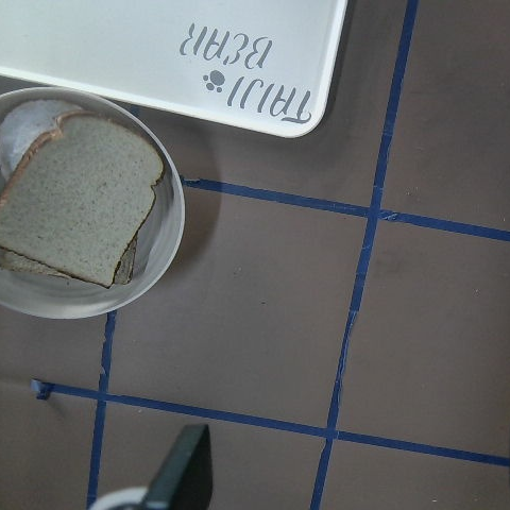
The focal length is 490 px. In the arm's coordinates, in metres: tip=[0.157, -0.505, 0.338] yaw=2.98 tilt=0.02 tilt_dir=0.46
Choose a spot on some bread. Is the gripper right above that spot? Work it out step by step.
Bread: at (69, 211)
Going straight down, the gripper lands at: (338, 277)
Error right in the picture ≈ -0.228 m
Error up in the picture ≈ 0.071 m
Picture right, in the arm's axes = (cos(yaw), sin(yaw)) = (cos(2.98), sin(2.98)) = (-0.987, 0.161)
Picture up, in the arm's axes = (-sin(yaw), cos(yaw)) = (-0.161, -0.987)
Move = error right × picture right + error up × picture up = -0.228 × (-0.987, 0.161) + 0.071 × (-0.161, -0.987) = (0.214, -0.107) m
New position = tip + move = (0.157, -0.505) + (0.214, -0.107) = (0.371, -0.612) m
Distance to move = √(0.214² + (-0.107)²) = 0.239 m
Lined up (within 0.02 m)? 0.239 ≥ 0.02, so no
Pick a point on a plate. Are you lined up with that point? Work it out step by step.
Plate: at (34, 294)
Going straight down, the gripper lands at: (338, 277)
Error right in the picture ≈ -0.293 m
Error up in the picture ≈ -0.008 m
Picture right, in the arm's axes = (cos(yaw), sin(yaw)) = (cos(2.98), sin(2.98)) = (-0.987, 0.161)
Picture up, in the arm's axes = (-sin(yaw), cos(yaw)) = (-0.161, -0.987)
Move = error right × picture right + error up × picture up = -0.293 × (-0.987, 0.161) + (-0.008) × (-0.161, -0.987) = (0.290, -0.039) m
New position = tip + move = (0.157, -0.505) + (0.290, -0.039) = (0.447, -0.544) m
Distance to move = √(0.290² + (-0.039)²) = 0.293 m
Lined up (within 0.02 m)? 0.293 ≥ 0.02, so no
